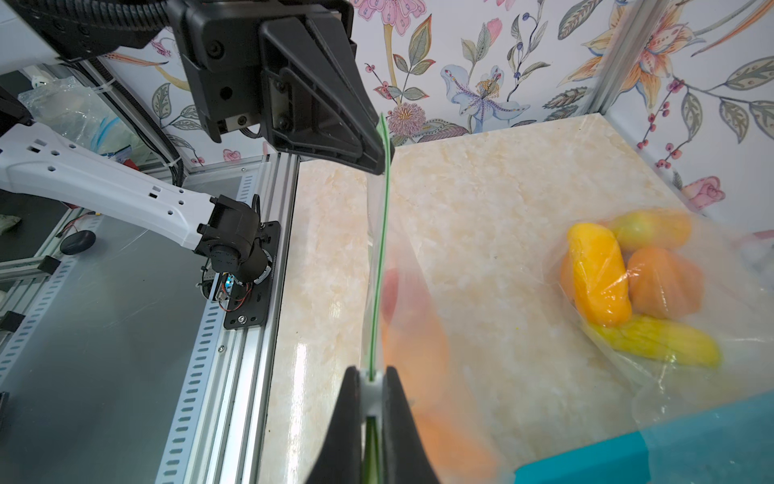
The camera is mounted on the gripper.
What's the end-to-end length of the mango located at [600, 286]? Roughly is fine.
113mm
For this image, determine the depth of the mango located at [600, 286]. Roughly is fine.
290mm
